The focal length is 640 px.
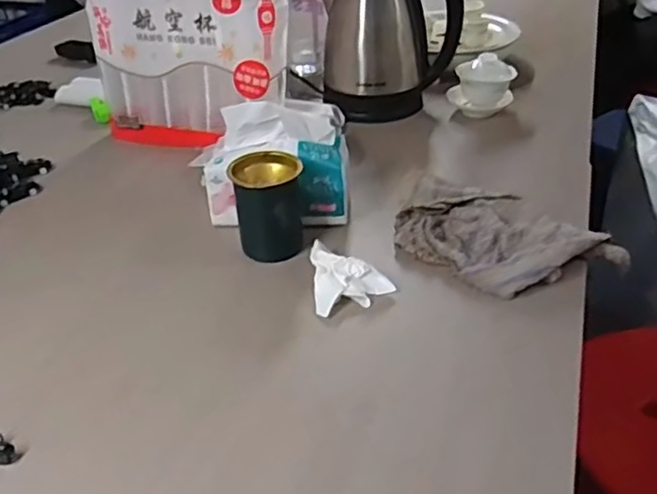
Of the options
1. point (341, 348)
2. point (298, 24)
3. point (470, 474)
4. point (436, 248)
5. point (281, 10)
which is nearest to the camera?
point (470, 474)

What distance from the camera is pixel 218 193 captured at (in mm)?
724

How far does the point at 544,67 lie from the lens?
1.164 meters

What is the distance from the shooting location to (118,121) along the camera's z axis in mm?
944

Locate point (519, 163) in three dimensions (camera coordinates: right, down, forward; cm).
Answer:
(25.5, -11.2, 84.7)

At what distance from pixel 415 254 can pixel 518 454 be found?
0.260 meters

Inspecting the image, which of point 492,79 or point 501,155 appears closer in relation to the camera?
point 501,155

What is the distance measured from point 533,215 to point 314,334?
0.291 meters

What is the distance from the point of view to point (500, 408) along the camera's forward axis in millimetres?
516

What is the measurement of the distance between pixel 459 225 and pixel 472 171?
179mm

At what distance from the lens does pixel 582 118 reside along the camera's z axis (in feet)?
3.154

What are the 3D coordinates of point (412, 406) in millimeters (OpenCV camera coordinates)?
(69, 132, 526)

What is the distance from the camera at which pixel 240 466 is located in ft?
1.581

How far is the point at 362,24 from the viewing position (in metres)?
0.948

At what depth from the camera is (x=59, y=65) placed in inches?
47.90

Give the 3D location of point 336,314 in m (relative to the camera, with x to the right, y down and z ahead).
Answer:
(0.007, 0.067, 0.623)

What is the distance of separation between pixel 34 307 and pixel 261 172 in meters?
0.273

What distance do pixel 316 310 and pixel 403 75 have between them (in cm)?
50.0

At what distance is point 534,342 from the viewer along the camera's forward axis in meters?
0.578

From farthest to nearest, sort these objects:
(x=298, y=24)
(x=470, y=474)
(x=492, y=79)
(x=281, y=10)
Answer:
(x=298, y=24), (x=492, y=79), (x=281, y=10), (x=470, y=474)

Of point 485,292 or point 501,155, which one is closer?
point 485,292

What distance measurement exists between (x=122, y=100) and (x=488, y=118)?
548mm

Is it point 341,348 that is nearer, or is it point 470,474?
point 470,474
